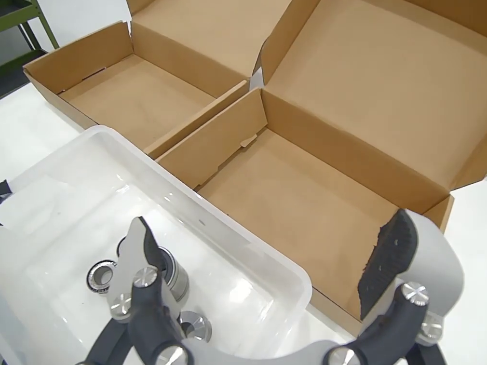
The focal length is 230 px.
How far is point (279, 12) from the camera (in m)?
0.402
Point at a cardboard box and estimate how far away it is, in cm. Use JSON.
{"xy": [401, 88], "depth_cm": 29.8}
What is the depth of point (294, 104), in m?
0.343
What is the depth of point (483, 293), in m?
0.287
